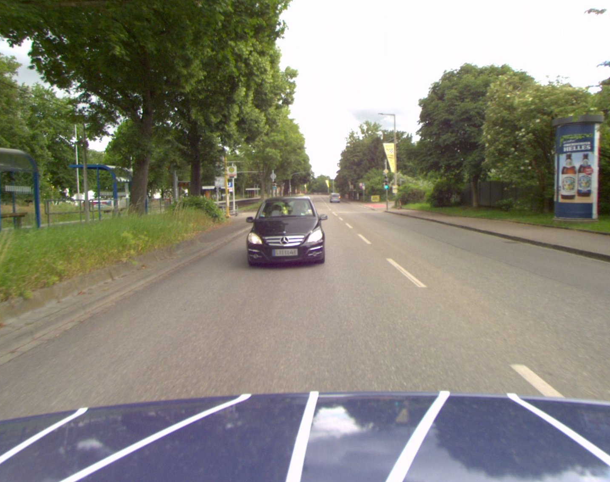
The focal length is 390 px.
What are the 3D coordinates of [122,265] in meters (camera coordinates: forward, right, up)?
(7.90, -3.63, -0.46)

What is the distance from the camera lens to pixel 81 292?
6422mm

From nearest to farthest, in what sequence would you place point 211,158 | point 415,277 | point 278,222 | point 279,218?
point 415,277
point 278,222
point 279,218
point 211,158

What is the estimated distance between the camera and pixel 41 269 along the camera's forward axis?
5.76 m

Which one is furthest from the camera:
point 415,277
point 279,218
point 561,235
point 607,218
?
point 607,218

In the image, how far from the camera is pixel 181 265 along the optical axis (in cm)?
973

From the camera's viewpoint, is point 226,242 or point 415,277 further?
point 226,242

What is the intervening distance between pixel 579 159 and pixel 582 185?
0.96 m

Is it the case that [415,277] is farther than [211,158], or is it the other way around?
[211,158]

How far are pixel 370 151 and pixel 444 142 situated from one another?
54.7 metres

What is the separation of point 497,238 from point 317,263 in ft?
28.6

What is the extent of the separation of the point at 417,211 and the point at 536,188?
13.0 meters

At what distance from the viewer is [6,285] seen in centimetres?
509

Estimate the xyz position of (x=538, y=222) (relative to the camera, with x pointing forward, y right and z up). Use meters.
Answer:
(16.75, 10.30, 0.86)

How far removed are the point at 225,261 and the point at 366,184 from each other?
204 feet

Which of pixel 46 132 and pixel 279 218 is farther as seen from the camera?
pixel 46 132

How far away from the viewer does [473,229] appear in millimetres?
16351

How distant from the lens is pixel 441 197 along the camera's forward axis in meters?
32.7

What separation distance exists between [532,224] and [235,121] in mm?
14157

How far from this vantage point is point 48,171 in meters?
35.4

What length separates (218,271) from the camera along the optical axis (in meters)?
9.21

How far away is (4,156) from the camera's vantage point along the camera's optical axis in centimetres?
1101

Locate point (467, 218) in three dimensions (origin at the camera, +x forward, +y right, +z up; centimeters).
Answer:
(2287, 978, 143)
